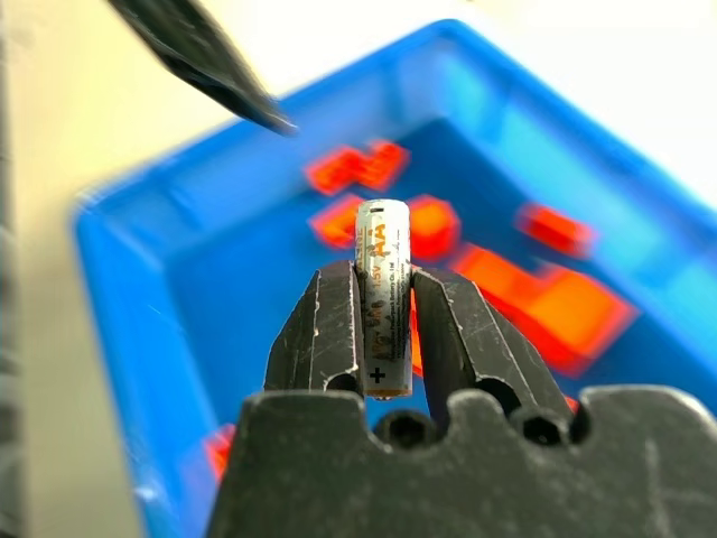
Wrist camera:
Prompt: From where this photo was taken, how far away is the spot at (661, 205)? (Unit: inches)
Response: 6.8 inches.

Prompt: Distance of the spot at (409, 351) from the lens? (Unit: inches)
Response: 4.2 inches.

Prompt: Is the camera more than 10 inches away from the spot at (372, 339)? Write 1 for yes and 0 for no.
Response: 0

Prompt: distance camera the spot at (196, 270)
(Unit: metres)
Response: 0.266 metres.

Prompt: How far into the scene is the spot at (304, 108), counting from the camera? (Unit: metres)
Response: 0.244 metres.

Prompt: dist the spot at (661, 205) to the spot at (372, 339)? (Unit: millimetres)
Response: 141 millimetres.

